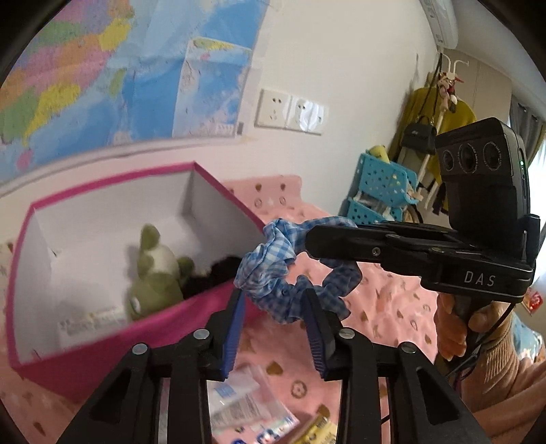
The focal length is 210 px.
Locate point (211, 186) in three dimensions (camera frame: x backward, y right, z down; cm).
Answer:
(-28.9, -9.1, -7.8)

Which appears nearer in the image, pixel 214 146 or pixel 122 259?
pixel 122 259

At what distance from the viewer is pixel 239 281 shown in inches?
4.52

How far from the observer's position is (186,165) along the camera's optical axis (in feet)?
0.997

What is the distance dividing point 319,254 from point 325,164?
60.9 centimetres

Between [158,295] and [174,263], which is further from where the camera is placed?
[174,263]

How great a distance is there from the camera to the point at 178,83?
0.785 ft

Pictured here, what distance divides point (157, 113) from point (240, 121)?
0.170 meters

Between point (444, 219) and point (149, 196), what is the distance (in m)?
1.429

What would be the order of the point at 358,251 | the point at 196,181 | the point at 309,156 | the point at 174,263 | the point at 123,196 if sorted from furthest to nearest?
the point at 309,156 → the point at 196,181 → the point at 123,196 → the point at 174,263 → the point at 358,251

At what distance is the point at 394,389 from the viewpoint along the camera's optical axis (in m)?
0.053

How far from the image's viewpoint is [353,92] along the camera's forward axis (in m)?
0.519

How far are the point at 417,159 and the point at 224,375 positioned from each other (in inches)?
50.01

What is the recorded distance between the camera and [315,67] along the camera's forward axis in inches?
14.84

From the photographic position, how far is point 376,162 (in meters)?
0.746

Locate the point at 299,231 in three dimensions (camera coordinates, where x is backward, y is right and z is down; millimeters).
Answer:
(-124, 15, -5)

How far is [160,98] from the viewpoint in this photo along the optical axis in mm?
237
